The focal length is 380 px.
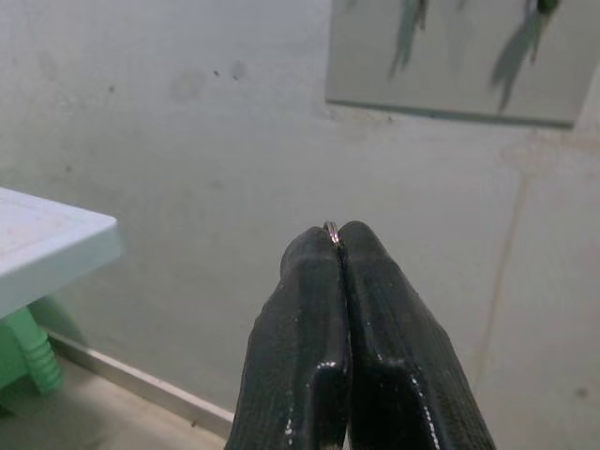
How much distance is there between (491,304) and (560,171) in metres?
0.198

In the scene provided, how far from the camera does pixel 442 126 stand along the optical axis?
0.467m

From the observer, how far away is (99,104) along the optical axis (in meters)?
0.760

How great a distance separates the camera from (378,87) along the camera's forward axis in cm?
48.1

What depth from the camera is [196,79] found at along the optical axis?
0.606m

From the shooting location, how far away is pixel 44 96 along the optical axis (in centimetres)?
81.4

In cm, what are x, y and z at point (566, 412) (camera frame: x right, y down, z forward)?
(37.9, 27.3, 54.3)

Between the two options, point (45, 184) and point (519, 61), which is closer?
point (519, 61)

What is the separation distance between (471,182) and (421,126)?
9.4 cm

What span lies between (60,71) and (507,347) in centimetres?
94.2

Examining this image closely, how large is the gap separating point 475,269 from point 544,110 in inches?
8.46

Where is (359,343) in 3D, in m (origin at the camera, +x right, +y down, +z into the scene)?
(0.010, 0.020, 0.062)

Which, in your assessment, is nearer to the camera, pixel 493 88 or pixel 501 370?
pixel 493 88

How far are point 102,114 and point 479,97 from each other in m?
0.682

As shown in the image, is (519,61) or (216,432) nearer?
(519,61)

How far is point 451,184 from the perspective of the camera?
49.1 cm

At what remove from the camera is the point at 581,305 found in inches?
18.88

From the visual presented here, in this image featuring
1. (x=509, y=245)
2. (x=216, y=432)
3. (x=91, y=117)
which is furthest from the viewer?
(x=216, y=432)

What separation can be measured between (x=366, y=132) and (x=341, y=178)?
0.076 m

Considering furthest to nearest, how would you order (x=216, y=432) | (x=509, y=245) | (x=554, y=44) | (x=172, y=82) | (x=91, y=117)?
(x=216, y=432) > (x=91, y=117) > (x=172, y=82) > (x=509, y=245) > (x=554, y=44)

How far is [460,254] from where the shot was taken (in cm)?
52.1

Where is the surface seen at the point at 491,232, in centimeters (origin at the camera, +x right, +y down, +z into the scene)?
(24.8, 1.7, 49.2)

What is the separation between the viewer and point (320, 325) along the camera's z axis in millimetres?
61
